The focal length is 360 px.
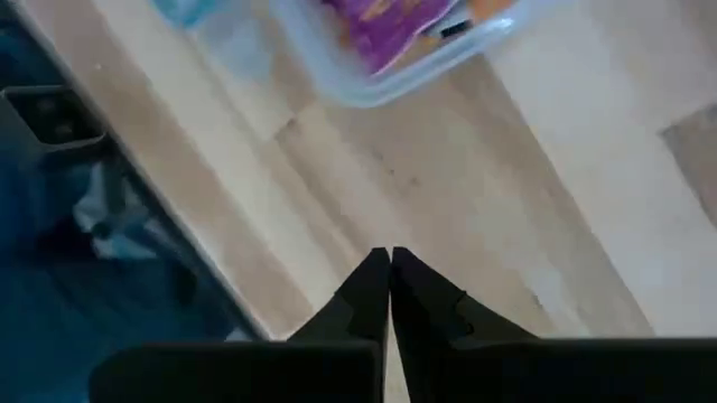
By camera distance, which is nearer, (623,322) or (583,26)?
(583,26)

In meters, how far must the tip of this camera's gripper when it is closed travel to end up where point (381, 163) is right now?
0.104

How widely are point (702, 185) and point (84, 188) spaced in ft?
1.212

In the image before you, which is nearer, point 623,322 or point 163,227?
point 623,322

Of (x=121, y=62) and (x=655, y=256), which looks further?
(x=121, y=62)

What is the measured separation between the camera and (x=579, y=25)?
0.538ft

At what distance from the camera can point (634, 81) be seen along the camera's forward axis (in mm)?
165

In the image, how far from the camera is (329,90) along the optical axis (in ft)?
0.655

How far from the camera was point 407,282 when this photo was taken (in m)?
0.082

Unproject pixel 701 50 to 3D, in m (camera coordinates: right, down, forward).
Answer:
(0.150, -0.066, 0.157)

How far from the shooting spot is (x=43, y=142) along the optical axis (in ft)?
0.747

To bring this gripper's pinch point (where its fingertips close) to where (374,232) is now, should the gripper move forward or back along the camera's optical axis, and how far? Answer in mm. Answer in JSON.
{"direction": "forward", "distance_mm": 108}

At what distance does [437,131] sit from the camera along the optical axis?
192mm

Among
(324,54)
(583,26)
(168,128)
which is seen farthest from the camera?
(168,128)

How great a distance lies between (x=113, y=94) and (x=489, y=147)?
0.763ft

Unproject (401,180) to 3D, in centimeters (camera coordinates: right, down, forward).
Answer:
(2.6, -1.3, 20.5)

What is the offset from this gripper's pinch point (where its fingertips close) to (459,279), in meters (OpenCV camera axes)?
(0.051, 0.026, 0.103)

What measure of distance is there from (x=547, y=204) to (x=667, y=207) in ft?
0.177

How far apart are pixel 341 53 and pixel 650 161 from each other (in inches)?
6.37

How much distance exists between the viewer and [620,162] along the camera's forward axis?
17.6cm

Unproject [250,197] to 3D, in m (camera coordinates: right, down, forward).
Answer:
(-0.066, -0.004, 0.231)

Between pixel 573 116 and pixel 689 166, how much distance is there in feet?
0.188

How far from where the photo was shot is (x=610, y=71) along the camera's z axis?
16.6cm

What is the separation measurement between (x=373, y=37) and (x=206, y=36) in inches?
3.83

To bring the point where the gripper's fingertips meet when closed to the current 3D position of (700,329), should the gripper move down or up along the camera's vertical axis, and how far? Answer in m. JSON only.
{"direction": "down", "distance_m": 0.047}

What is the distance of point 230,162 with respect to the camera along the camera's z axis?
227 mm

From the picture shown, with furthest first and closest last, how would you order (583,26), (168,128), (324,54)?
(168,128) → (324,54) → (583,26)
